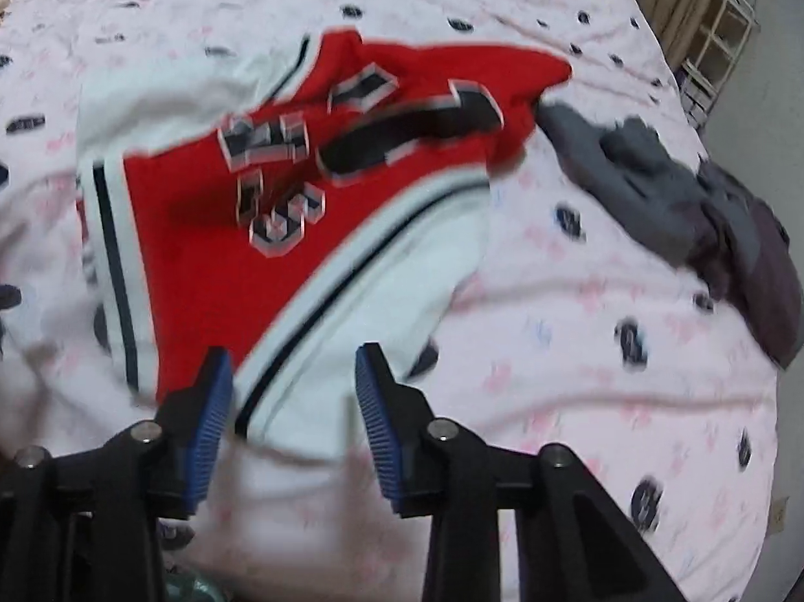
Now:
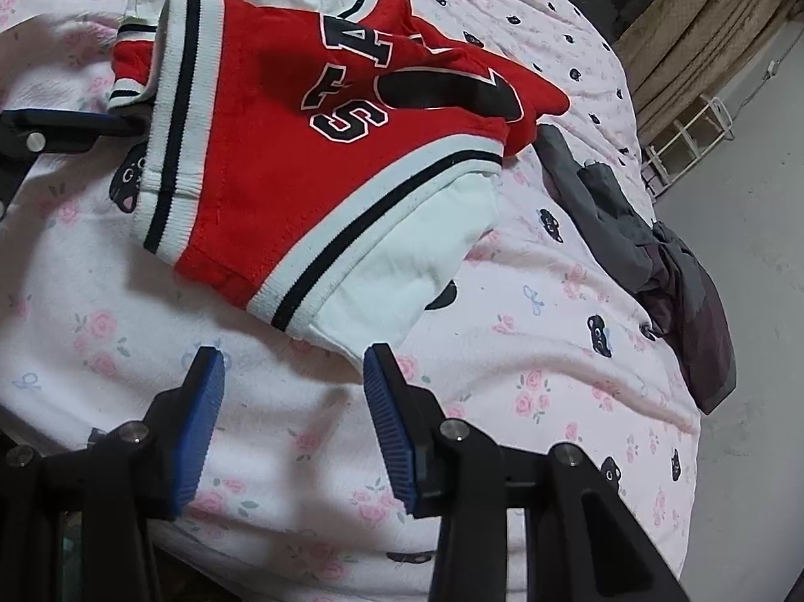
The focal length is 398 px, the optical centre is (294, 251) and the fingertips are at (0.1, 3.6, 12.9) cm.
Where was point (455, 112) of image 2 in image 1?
[414, 156]
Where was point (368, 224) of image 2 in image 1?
[307, 335]
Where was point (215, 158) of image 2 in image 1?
[160, 312]
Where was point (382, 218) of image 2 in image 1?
[322, 324]
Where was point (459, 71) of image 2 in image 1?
[410, 106]
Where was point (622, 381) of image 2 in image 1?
[659, 392]
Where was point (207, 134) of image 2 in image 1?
[147, 293]
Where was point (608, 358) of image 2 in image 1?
[641, 369]
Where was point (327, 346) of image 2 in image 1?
[287, 448]
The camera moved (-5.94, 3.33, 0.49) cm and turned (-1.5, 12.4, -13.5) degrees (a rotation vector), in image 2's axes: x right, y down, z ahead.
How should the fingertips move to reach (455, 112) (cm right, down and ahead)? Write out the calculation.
Match in image 1: (414, 156)
Lens distortion: too large to triangulate
Depth ≈ 19.3 cm
Right of the camera ≈ 8.7 cm
Down from the camera ≈ -7.5 cm
From the fingertips = (right, down, depth) − fingertips = (8.7, -7.5, 19.3) − (0.1, 3.6, 12.9) = (8.6, -11.1, 6.4) cm
If I closed now, would that point be between the fingertips? no
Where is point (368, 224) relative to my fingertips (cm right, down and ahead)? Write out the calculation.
Match in image 1: (307, 335)
Lens distortion: small
With the camera's turn undone = (307, 335) rotated by (1.5, -12.4, 13.5) degrees = (202, 316)
Disparity in x = 202 − 368 = -166 px
Pixels from centre = 202 − 294 = -92 px
Depth = (focal length × move right − pixels from centre × move ahead) ÷ disparity = (398 × (-5.94) − (-92) × 0.49) ÷ (-166) = (-2364.12 − (-45.08)) ÷ (-166) = -2319.04 ÷ (-166) = 14.0 cm
Right of the camera = (x − centre x) × depth ÷ focal length = (368 − 294) × 14.0 ÷ 398 = 2.6 cm
Down from the camera = (y − centre y) × depth ÷ focal length = (224 − 251) × 14.0 ÷ 398 = -0.9 cm
From the fingertips = (right, down, depth) − fingertips = (2.6, -0.9, 14.0) − (0.1, 3.6, 12.9) = (2.5, -4.5, 1.1) cm
If I closed now, would that point be between the fingertips? no
